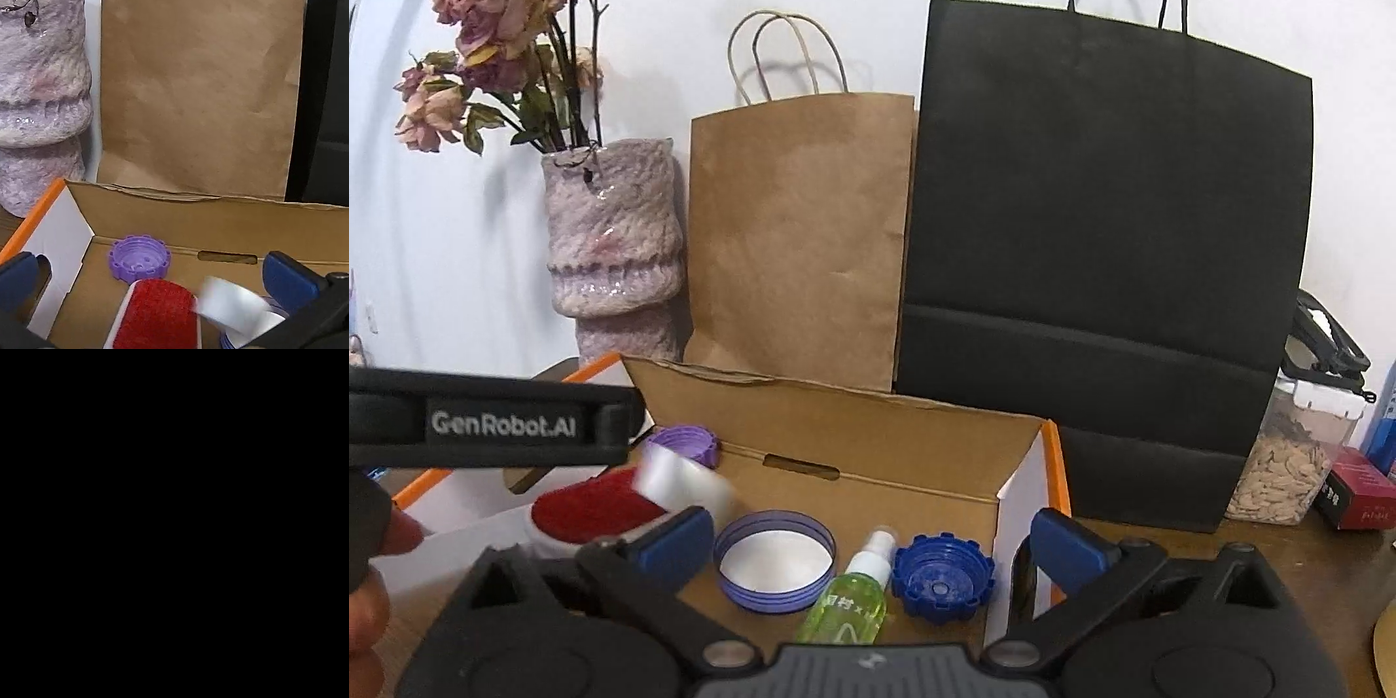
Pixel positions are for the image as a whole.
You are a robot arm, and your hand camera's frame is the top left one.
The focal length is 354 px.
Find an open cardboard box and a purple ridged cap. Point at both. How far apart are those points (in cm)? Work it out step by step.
Open cardboard box: at (248, 216), depth ≈ 30.7 cm
Purple ridged cap: at (137, 258), depth ≈ 29.6 cm
Gap across the image ≈ 10.4 cm
Depth gap = 30.7 − 29.6 = 1.1 cm
Distance = √(gap across the image² + depth gap²) = √(10.4² + 1.1²) = 10.5 cm
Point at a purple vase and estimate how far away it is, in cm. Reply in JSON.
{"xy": [27, 97], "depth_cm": 29.7}
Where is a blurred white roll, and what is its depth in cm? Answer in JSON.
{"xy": [231, 305], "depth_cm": 18.9}
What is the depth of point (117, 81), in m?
0.36
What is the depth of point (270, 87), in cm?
31.0
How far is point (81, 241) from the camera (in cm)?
31.7
